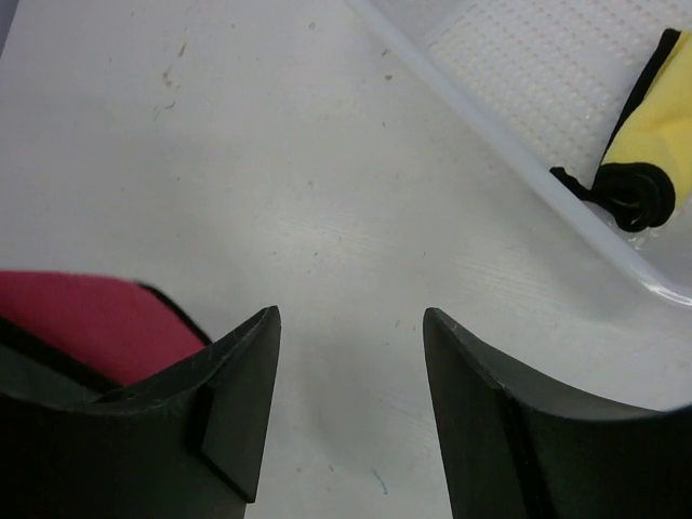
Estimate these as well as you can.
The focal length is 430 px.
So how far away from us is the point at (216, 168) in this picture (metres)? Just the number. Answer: 0.451
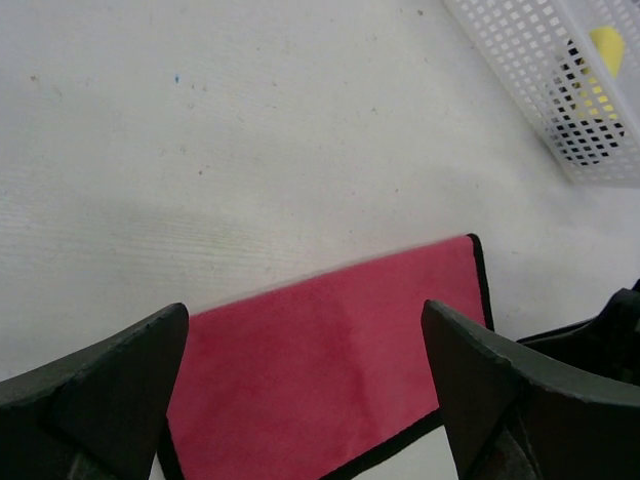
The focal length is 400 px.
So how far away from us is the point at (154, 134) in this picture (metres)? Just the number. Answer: 0.252
